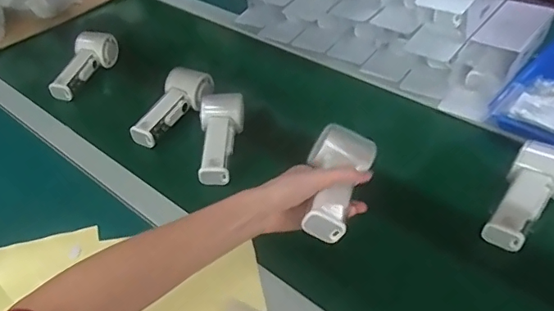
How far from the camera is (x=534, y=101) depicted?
2.453ft

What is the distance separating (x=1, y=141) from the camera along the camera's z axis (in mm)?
850

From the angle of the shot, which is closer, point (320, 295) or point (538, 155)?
point (320, 295)

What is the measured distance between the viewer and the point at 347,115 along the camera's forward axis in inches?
41.09

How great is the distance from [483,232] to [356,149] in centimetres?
17.1

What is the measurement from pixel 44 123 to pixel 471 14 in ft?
2.399

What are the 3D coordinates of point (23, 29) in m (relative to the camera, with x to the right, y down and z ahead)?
(-0.520, -0.259, 0.985)

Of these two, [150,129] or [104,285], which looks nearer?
[104,285]

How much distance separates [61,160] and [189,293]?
475mm

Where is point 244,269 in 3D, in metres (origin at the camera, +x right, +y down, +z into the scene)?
(-0.038, 0.128, 0.553)

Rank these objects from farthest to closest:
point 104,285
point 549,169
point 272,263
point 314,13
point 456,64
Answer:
1. point 314,13
2. point 456,64
3. point 549,169
4. point 272,263
5. point 104,285

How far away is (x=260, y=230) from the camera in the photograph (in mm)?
499

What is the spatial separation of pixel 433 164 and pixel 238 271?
55.0 centimetres

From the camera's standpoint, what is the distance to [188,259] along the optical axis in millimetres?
433

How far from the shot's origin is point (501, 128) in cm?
77.3

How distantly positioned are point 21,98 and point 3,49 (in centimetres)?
13.8

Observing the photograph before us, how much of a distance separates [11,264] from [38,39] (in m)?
0.618

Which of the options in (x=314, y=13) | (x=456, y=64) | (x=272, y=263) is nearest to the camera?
(x=272, y=263)

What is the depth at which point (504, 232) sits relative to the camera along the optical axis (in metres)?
0.599

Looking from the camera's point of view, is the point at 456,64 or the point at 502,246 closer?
the point at 502,246

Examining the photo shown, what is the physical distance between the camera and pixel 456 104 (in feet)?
2.674

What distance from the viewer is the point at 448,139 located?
0.965 meters

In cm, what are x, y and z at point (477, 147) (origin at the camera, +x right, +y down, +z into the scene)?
(33.3, -0.7, 94.1)
